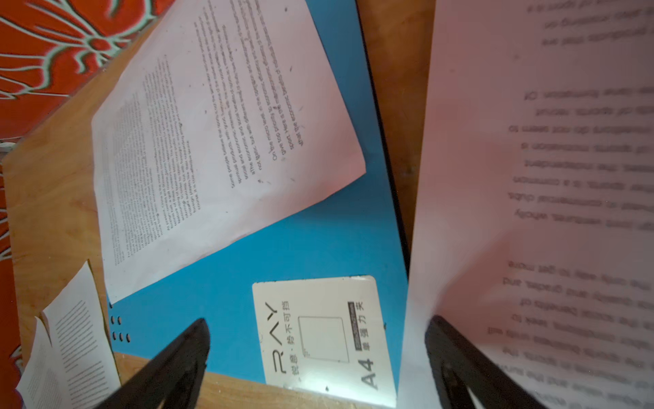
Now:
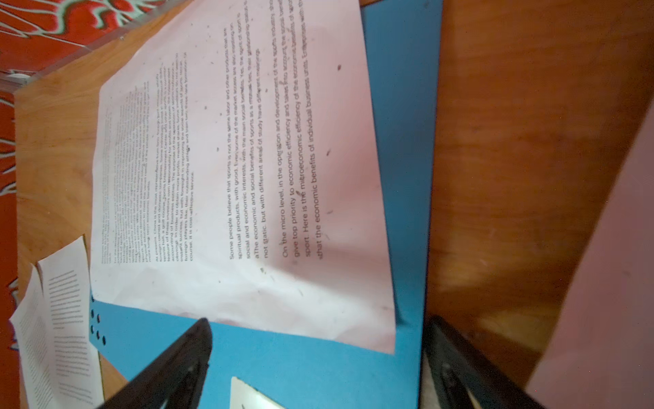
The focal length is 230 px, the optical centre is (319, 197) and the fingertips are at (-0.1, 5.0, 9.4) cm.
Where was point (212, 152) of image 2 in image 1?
[201, 116]
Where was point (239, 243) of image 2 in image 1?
[237, 172]
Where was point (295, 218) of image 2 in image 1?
[277, 127]
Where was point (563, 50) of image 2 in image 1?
out of view
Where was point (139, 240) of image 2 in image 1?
[149, 222]
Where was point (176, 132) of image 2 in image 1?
[168, 117]
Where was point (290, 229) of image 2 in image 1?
[274, 137]
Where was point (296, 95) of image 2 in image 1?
[259, 41]
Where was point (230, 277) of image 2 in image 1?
[235, 203]
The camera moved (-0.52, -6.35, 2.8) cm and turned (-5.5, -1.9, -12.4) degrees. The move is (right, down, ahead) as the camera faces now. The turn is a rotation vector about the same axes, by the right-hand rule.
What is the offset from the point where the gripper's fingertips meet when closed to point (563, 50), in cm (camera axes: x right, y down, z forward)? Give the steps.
In image 1: out of view, so can't triangulate
Depth ~ 7.5 cm
Right of the camera ~ 8.0 cm
Down from the camera ~ -4.5 cm
Offset = (right, down, depth) - fingertips = (8.0, -4.5, 7.5) - (-0.1, 5.0, 9.4) = (8.1, -9.5, -1.9) cm
Between the fingers? no
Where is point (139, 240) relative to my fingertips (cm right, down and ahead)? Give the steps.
In image 1: (149, 222)
Lens distortion: small
Without the rotation = (149, 222) rotated by (5.5, 1.9, 12.4) degrees = (161, 164)
Disparity in y = 164 - 240 = -76 px
Pixels from centre = 164 - 197 = -33 px
Depth = (focal length * move down - pixels from centre * move ahead) / disparity = (230 * (-6.35) - (-33) * 2.8) / (-76) = (-1460.5 - (-92.4)) / (-76) = -1368.1 / (-76) = 18.0 cm
Right of the camera ~ -14.1 cm
Down from the camera ~ 3.2 cm
Offset = (right, down, depth) - fingertips = (-14.1, 3.2, 18.0) - (-0.1, 5.0, 9.4) = (-14.0, -1.8, 8.6) cm
Between the fingers? no
